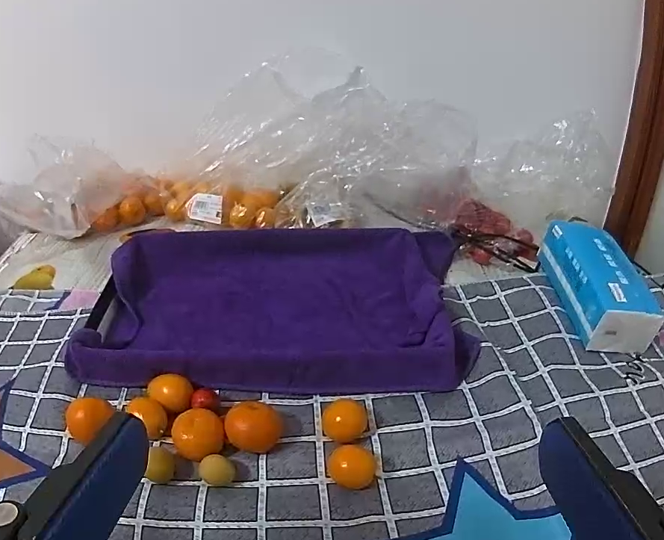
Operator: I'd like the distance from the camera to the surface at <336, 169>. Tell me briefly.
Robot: Approximately 55.9 cm.
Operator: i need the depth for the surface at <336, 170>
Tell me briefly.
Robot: Maybe 55.9 cm.
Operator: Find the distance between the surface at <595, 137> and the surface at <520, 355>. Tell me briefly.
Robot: Roughly 35.3 cm.
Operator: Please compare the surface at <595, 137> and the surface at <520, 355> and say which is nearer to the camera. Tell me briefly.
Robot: The surface at <520, 355>, it seems.
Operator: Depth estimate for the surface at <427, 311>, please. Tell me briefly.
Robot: Roughly 41.0 cm.
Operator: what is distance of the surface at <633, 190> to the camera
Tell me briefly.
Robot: Somewhere near 62.3 cm.
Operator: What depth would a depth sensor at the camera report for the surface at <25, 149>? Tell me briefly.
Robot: Approximately 64.6 cm.
